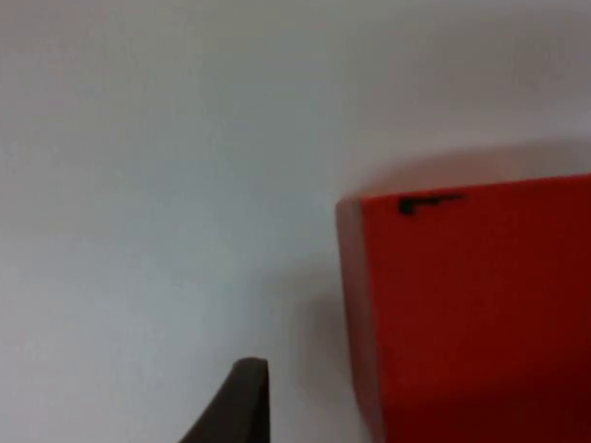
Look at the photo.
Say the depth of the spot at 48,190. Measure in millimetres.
140 millimetres
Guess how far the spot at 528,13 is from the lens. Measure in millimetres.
145 millimetres
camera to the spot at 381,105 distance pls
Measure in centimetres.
14.4 centimetres
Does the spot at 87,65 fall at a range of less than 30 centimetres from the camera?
yes
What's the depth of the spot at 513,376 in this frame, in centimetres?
9.7 centimetres
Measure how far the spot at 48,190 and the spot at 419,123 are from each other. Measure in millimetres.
90 millimetres
